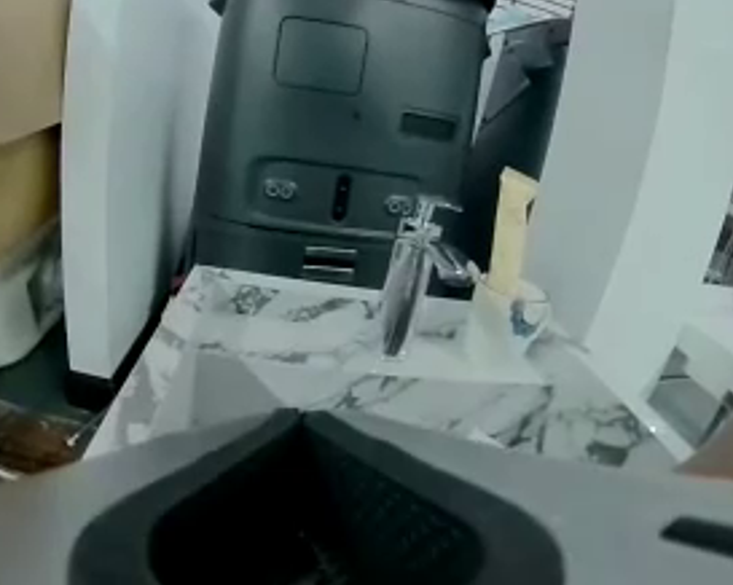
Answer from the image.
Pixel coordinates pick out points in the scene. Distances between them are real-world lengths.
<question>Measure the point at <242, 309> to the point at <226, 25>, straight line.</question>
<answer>54.8cm</answer>
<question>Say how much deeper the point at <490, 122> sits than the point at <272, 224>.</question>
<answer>32.3cm</answer>
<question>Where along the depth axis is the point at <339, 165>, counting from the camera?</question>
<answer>70.6cm</answer>
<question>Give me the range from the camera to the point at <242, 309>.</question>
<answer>44.0cm</answer>
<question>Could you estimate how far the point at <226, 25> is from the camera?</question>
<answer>60.7cm</answer>
